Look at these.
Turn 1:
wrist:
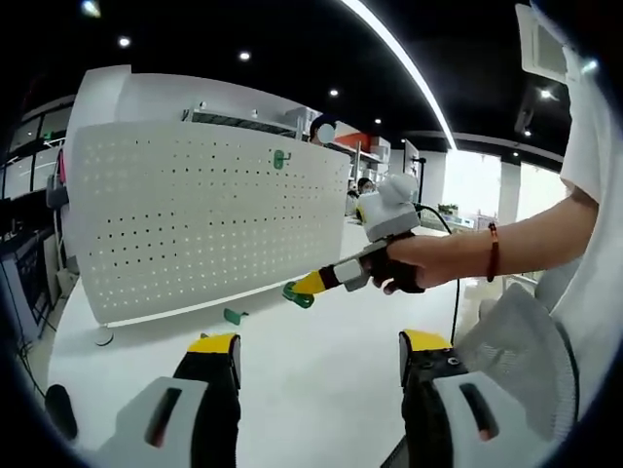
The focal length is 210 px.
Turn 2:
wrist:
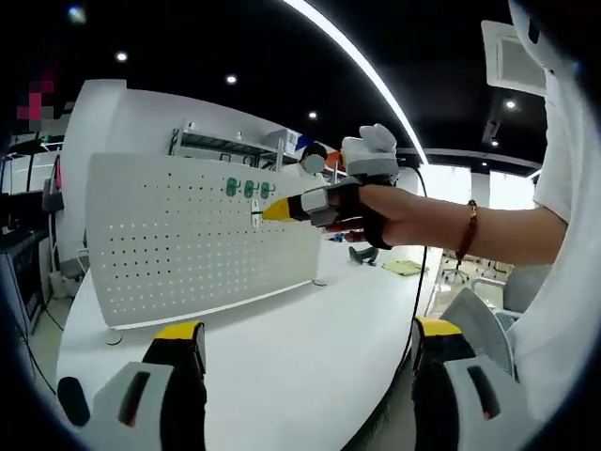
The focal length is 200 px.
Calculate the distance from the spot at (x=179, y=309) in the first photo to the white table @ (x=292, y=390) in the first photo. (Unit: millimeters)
Somewhere around 283 millimeters.

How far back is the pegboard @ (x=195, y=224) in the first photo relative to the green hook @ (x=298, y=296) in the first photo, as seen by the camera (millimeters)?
Depth difference is 76 millimeters.

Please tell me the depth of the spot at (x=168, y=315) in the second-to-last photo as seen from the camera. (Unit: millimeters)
The depth is 319 millimeters.

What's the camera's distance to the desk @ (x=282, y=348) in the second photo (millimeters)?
Around 351 millimeters.

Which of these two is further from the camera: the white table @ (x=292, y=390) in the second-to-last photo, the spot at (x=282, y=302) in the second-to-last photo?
The farther one is the spot at (x=282, y=302) in the second-to-last photo.

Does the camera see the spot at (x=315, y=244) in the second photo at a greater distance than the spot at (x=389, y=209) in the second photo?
yes

